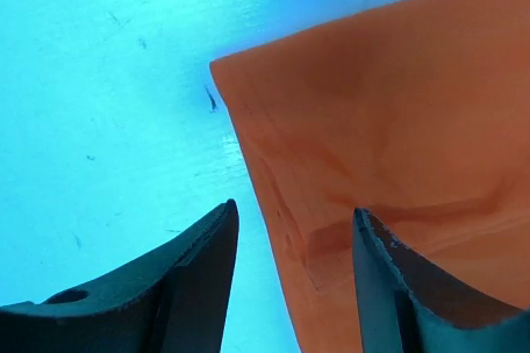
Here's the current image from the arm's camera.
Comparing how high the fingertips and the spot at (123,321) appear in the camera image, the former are higher.
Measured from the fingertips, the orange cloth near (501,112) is 5.2in away.
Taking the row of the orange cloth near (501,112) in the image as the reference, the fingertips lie below it.
